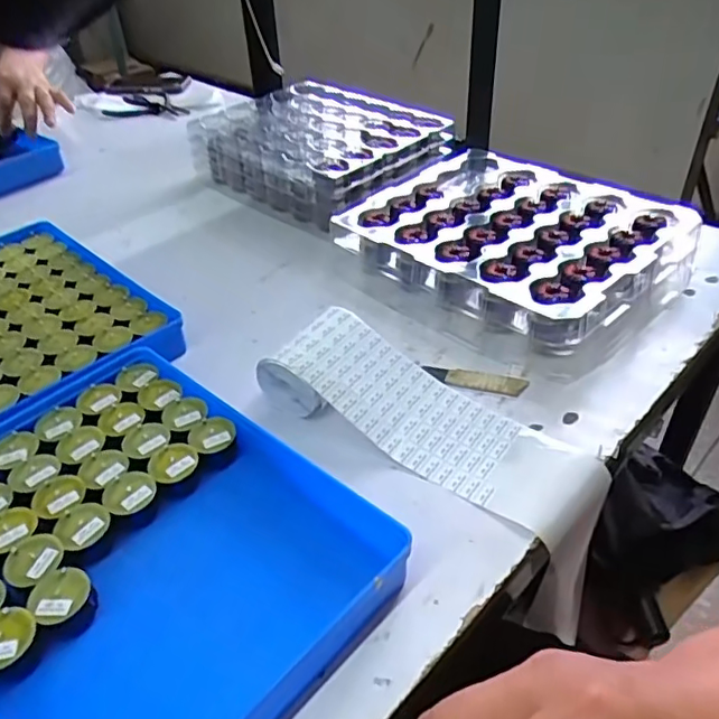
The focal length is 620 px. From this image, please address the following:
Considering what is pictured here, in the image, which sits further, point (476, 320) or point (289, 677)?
point (476, 320)

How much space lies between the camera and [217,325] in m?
0.67

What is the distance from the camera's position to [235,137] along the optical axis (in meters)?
0.88

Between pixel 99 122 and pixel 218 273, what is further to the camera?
pixel 99 122

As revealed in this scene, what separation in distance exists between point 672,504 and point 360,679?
21.50 inches

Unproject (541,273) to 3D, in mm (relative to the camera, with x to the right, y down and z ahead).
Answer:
(166, -78, 567)

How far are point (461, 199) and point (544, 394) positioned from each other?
0.914 ft

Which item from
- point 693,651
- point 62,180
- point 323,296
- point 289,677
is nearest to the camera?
point 693,651

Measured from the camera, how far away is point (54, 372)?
549 mm

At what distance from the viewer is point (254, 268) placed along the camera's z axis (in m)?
0.72

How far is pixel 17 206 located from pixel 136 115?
1.002 feet

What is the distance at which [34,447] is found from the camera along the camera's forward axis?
0.48 metres

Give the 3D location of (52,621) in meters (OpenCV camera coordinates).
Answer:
(-0.181, 0.154, 0.366)

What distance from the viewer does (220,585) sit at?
0.41 metres

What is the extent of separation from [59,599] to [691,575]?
2.464 feet

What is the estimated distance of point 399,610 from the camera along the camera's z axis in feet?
1.27

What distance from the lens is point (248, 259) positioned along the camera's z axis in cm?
73.5

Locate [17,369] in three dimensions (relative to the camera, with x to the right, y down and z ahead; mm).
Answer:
(-304, 8, 554)

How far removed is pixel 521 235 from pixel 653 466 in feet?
1.25

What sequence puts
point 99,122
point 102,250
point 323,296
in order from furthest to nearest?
point 99,122 > point 102,250 > point 323,296

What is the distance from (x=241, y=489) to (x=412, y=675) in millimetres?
176

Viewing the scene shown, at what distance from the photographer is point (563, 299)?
538 mm

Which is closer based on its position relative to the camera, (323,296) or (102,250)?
(323,296)
